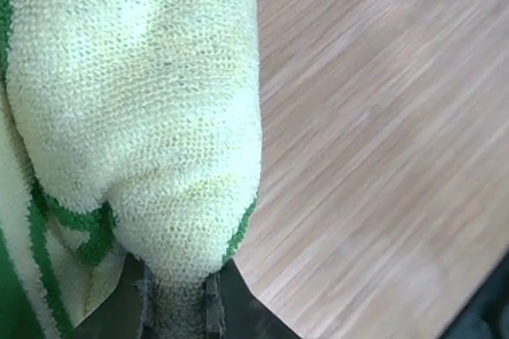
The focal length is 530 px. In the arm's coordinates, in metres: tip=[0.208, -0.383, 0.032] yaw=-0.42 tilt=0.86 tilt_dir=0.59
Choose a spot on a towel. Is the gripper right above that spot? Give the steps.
Towel: at (40, 31)
Spot straight below the gripper: (148, 240)
Gap right in the image ≈ -0.042 m
Gap up in the image ≈ 0.058 m
Image right, in the arm's axes = (cos(yaw), sin(yaw)) = (cos(-0.42), sin(-0.42)) = (0.913, -0.408)
Image up, in the arm's axes = (-sin(yaw), cos(yaw)) = (0.408, 0.913)
Move = gap right × image right + gap up × image up = -0.042 × (0.913, -0.408) + 0.058 × (0.408, 0.913) = (-0.015, 0.070) m
Goal = tip + move = (0.208, -0.383) + (-0.015, 0.070) = (0.193, -0.313) m
Length of the move = √((-0.015)² + 0.070²) = 0.072 m
Lined up (within 0.02 m)? 0.072 ≥ 0.02, so no
